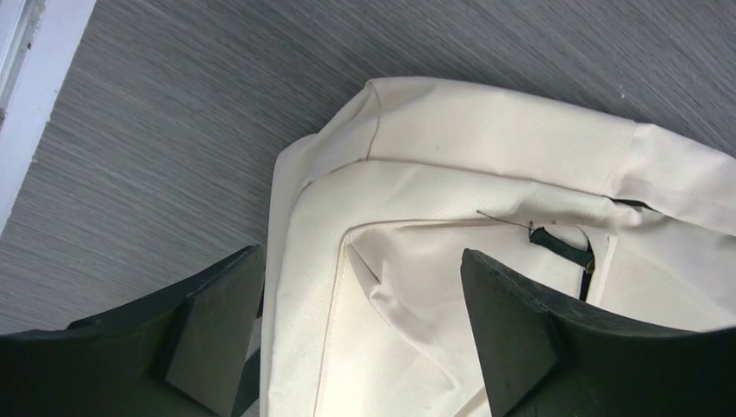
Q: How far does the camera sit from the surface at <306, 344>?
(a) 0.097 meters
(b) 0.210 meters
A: (b) 0.210 meters
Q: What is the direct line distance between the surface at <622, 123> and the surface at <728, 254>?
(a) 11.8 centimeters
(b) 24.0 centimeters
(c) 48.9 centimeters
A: (a) 11.8 centimeters
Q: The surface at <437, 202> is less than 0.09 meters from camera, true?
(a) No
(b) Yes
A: (a) No
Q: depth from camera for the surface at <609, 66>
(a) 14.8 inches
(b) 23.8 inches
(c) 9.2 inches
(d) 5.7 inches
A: (c) 9.2 inches
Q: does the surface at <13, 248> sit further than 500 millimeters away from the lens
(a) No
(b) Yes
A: (a) No
